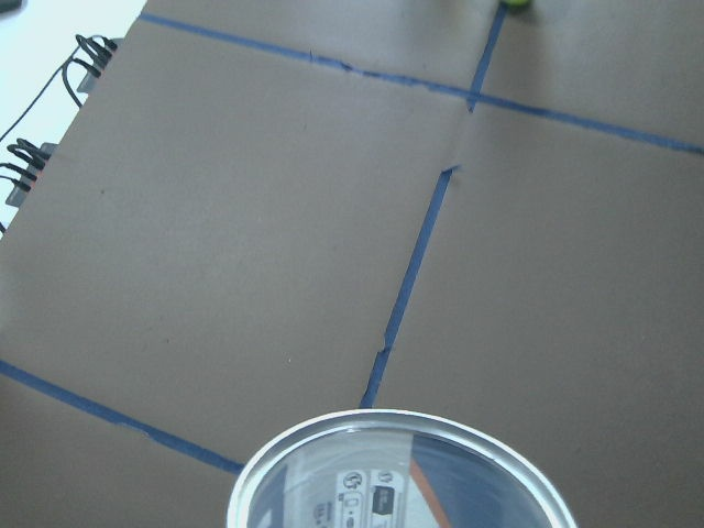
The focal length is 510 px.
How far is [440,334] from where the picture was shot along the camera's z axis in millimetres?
433

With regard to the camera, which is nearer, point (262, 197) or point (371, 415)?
point (371, 415)

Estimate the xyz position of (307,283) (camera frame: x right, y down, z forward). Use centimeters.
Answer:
(-4.1, 1.5, 46.1)

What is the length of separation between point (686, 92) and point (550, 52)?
13.4 cm

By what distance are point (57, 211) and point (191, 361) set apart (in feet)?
0.721

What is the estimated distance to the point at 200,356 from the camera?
44.7 centimetres

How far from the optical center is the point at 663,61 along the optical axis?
50.5 cm

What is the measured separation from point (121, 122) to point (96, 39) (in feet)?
0.620

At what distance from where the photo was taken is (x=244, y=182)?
0.506 meters

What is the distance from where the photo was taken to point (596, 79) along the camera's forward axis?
0.505 m

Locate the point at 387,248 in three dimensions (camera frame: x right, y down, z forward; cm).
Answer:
(3.2, -1.7, 46.5)

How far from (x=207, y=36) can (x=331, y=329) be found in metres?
0.372

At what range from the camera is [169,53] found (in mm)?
574

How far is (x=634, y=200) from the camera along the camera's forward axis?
45.7 centimetres

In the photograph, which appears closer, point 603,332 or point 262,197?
point 603,332

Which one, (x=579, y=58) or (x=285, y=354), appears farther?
(x=579, y=58)

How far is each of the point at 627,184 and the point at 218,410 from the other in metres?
0.412

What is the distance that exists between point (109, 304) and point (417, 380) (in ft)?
0.948

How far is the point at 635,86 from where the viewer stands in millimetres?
498

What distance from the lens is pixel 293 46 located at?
1.836ft

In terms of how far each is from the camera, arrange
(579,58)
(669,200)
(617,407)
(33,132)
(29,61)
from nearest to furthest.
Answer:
(617,407), (669,200), (579,58), (33,132), (29,61)

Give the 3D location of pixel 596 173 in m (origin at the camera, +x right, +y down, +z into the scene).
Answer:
(0.224, -0.086, 0.470)

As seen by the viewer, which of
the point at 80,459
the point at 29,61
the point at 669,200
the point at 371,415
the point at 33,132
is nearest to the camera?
the point at 371,415
